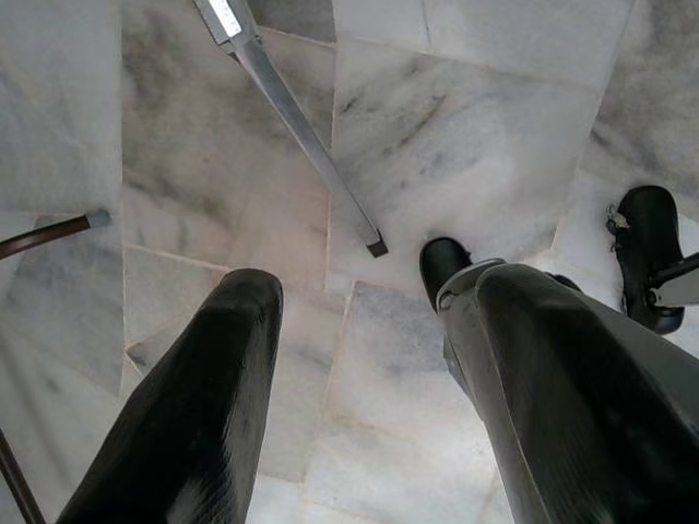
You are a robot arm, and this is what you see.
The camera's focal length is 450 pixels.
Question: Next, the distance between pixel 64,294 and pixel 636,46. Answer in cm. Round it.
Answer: 90 centimeters

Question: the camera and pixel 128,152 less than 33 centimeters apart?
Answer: Nope

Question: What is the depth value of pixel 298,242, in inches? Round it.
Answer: 25 inches

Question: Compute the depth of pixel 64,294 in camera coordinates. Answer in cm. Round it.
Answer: 70 centimeters

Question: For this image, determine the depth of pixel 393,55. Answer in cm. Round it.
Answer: 60 centimeters

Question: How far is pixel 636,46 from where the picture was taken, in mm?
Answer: 570 millimeters

